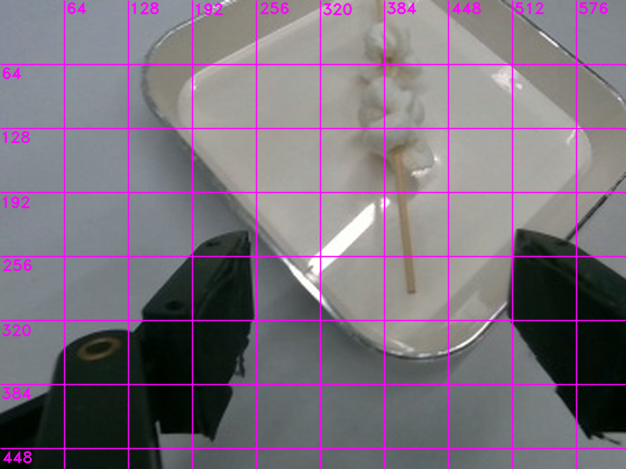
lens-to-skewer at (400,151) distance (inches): 6.1
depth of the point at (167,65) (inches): 6.2
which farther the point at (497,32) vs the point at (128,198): point at (497,32)
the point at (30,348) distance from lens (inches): 5.1
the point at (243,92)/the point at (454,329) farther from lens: point at (243,92)
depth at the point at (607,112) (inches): 6.6
